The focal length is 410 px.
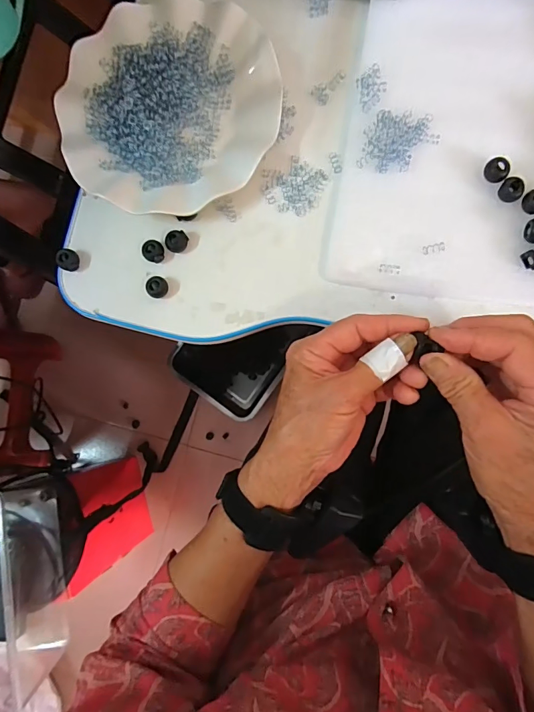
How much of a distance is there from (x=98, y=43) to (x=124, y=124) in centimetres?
7.6

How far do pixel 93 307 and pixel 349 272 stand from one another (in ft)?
0.72

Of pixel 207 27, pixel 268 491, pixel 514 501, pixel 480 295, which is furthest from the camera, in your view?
pixel 207 27

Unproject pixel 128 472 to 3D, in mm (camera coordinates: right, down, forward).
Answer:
(-321, 273, 938)

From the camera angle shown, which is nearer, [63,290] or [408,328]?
[408,328]

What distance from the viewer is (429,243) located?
0.32 m

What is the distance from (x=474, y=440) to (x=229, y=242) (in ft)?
0.80

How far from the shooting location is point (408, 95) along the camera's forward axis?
0.34m

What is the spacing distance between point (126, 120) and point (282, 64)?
144 mm

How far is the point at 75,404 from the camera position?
1.00 meters

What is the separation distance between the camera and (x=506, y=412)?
230 mm

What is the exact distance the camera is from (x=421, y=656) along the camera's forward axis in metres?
0.31

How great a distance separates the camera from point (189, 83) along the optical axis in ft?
1.17

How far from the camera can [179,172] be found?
35.5 cm

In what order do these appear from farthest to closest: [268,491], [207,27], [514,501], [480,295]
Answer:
[207,27] → [480,295] → [268,491] → [514,501]

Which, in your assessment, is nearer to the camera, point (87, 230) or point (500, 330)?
point (500, 330)

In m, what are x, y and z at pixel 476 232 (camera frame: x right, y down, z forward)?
(0.163, -0.095, 0.316)

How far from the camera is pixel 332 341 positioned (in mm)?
275

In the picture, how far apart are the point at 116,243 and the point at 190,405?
692mm

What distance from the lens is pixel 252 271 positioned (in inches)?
13.58

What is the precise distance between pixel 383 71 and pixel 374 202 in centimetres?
10.9

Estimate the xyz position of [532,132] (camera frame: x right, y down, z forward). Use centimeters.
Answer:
(20.8, -17.4, 32.0)

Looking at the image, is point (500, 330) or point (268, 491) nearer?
point (500, 330)
